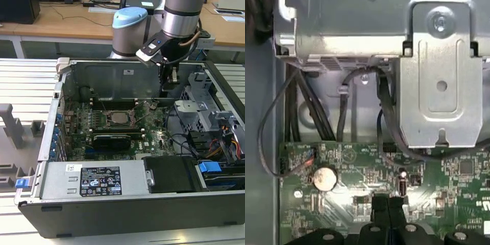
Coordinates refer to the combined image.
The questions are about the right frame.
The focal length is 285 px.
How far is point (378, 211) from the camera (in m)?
0.136
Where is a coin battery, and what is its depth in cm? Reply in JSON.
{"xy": [324, 176], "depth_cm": 23.8}
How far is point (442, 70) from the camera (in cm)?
16.4
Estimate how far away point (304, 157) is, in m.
0.244
